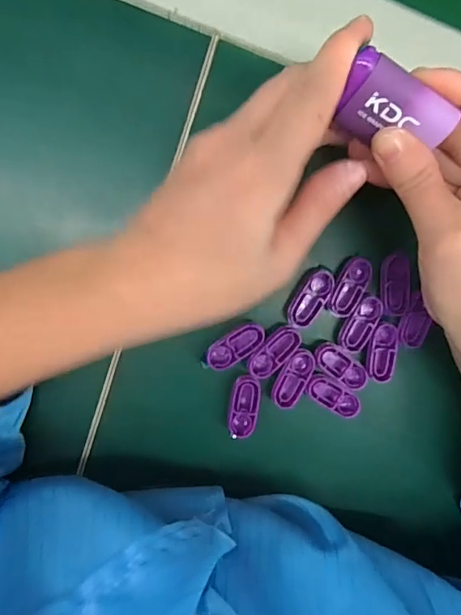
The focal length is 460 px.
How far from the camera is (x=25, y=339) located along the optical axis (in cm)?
18.9

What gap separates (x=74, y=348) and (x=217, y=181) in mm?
88

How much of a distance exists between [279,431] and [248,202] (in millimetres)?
164

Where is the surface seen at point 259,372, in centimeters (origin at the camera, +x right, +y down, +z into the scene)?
(1.7, 3.5, 25.3)

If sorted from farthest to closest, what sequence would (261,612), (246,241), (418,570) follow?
(418,570)
(261,612)
(246,241)

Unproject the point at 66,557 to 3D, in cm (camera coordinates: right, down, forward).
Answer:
(-6.4, 9.9, 19.1)

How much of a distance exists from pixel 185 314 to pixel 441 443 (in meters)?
0.200

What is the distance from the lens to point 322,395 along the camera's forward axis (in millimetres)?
257

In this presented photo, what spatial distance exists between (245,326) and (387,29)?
17.8 cm

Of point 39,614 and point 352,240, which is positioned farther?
point 352,240

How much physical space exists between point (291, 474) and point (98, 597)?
0.136m

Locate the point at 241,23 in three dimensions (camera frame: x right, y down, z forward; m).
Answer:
(0.007, -0.148, 0.233)

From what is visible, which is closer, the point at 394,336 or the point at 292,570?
the point at 292,570

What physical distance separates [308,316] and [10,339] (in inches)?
5.65

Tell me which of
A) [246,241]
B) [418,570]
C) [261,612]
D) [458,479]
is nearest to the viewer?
[246,241]

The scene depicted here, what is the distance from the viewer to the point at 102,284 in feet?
0.615

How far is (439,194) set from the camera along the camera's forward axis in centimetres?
17.9

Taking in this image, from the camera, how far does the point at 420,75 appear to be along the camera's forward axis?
0.177 m

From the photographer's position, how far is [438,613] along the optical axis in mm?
215

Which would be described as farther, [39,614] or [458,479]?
[458,479]

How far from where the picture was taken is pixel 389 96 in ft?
0.574

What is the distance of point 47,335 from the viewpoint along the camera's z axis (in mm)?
190

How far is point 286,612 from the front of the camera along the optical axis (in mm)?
200
